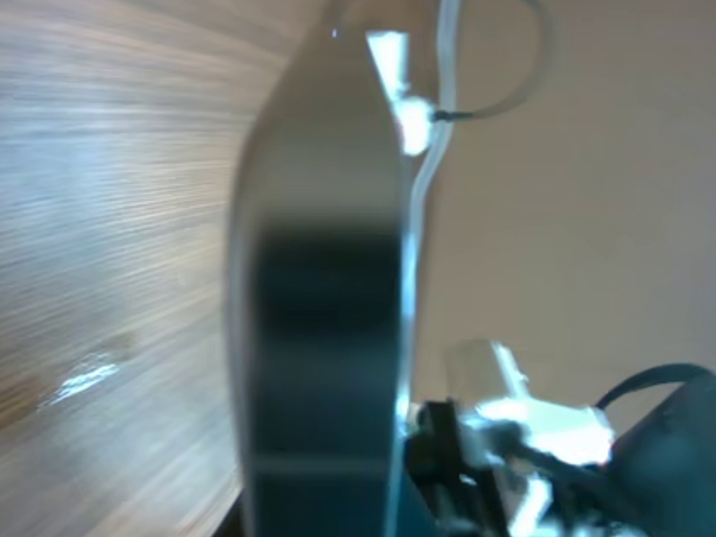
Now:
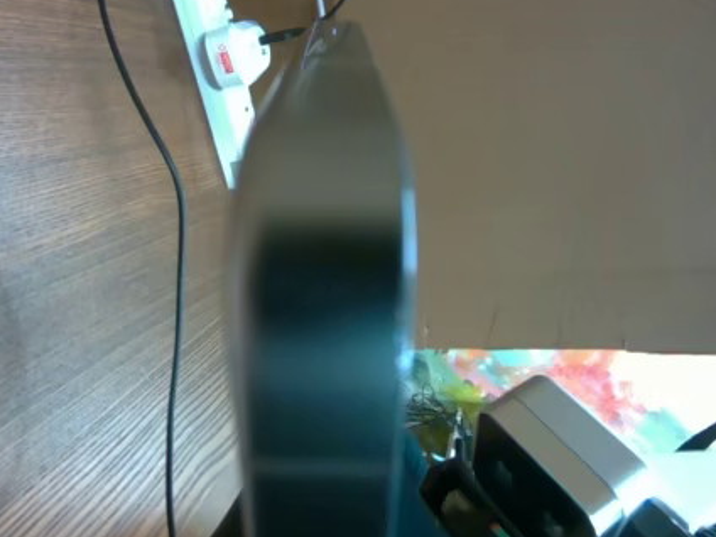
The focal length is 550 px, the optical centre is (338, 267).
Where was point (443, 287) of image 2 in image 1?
hidden
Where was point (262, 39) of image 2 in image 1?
[430, 116]
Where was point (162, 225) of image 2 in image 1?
hidden
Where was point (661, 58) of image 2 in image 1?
out of view
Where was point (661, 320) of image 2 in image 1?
hidden
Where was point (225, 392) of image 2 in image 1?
hidden
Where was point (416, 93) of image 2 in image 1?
[514, 173]
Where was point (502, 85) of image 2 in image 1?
[599, 182]
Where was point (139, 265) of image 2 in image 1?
hidden
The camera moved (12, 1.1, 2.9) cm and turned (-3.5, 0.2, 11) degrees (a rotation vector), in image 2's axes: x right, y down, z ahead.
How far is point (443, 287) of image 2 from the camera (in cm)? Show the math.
Same point in image 1: hidden, so can't triangulate
Depth ≈ 92.7 cm
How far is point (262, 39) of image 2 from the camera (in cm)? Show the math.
Same point in image 1: (430, 116)
Lens distortion: small
With the camera's turn undone = (430, 116) rotated by (3.5, -0.2, -11) degrees = (396, 64)
Shift in x = 396 - 262 = 134 px
Pixels from centre = 396 - 338 = 58 px
Depth = (focal length × move right - pixels from centre × move ahead) / shift = (550 × 12 - 58 × 2.9) / 134 = (6600 - 168.2) / 134 = 6431.8 / 134 = 48.0 cm
